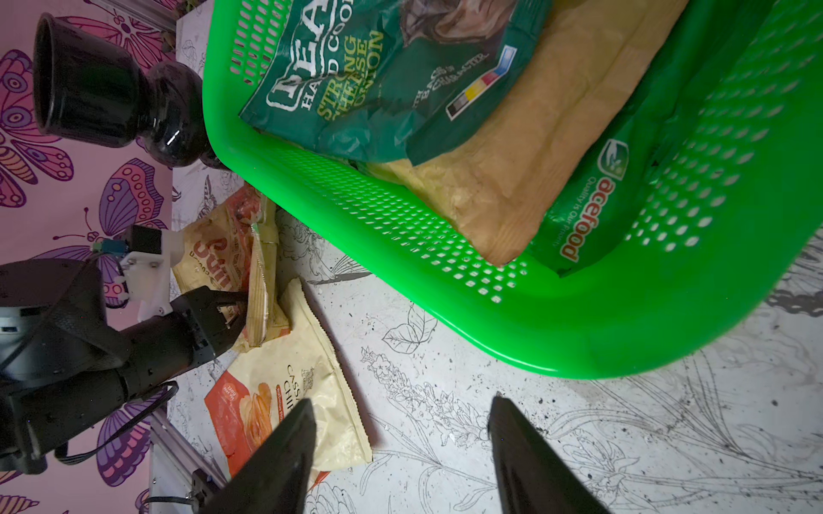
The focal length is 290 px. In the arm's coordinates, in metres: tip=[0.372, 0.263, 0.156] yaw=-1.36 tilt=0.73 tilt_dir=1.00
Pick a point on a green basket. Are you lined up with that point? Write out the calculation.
Green basket: pixel (489, 320)
Where the gripper would land, going straight down: (510, 329)
Error right in the image ≈ 0.013 m (measured in the arm's xy plane; from this camera angle, the point appears left of the landing spot)
Error up in the image ≈ 0.024 m
Image right, in the arm's axes = (cos(yaw), sin(yaw)) = (cos(-1.36), sin(-1.36)) = (0.209, -0.978)
Image up, in the arm's axes = (-sin(yaw), cos(yaw)) = (0.978, 0.209)
Move = error right × image right + error up × image up = 0.013 × (0.209, -0.978) + 0.024 × (0.978, 0.209) = (0.026, -0.008) m
New position = tip + move = (0.372, 0.263) + (0.026, -0.008) = (0.398, 0.255) m
Length of the move = √(0.026² + (-0.008)²) = 0.027 m
Lined up (within 0.02 m)? 0.027 ≥ 0.02, so no
